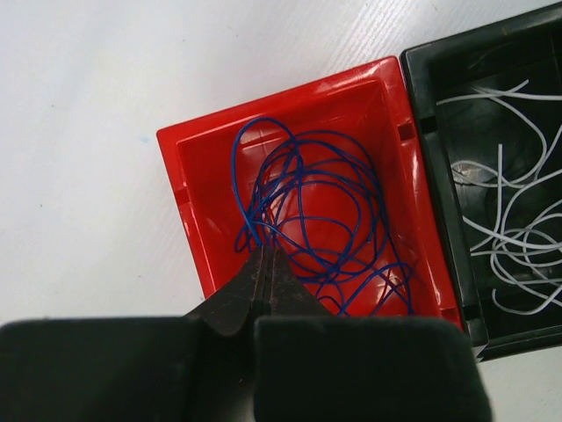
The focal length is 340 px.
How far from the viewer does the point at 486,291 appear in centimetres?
22.8

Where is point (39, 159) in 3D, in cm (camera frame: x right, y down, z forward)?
(-19.1, -4.4, 26.7)

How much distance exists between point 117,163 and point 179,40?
0.101 m

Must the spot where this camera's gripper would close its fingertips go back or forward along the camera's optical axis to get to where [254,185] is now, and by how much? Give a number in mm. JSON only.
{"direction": "forward", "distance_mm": 85}

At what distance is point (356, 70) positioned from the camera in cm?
15.5

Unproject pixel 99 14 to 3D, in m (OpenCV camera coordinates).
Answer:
(-0.133, -0.146, 0.247)

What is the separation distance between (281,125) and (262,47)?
8.1 cm

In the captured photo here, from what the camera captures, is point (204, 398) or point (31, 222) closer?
point (204, 398)

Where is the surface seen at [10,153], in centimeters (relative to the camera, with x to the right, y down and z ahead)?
(-21.6, -5.0, 26.9)

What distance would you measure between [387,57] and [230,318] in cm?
13.5

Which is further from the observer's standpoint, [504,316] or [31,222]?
[31,222]

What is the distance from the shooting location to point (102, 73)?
252 mm

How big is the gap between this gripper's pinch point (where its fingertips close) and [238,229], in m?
0.076

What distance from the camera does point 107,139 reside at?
257 millimetres

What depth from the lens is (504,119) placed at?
21.5cm

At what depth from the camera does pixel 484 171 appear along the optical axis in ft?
0.725

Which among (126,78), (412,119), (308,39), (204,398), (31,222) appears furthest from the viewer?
(31,222)

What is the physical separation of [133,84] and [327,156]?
0.494ft

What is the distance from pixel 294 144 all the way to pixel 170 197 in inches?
4.02

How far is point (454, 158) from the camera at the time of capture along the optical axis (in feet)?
0.729

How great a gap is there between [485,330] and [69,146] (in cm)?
29.9

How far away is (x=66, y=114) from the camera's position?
0.851ft

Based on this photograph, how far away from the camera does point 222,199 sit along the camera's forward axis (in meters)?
0.207

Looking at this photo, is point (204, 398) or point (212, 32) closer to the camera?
point (204, 398)

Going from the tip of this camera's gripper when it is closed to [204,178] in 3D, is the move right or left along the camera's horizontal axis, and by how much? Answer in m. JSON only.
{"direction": "left", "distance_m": 0.037}

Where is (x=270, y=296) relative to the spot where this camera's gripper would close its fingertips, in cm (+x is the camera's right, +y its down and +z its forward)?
(0.2, 0.5, -6.0)

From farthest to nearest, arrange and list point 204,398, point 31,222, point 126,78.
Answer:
point 31,222, point 126,78, point 204,398
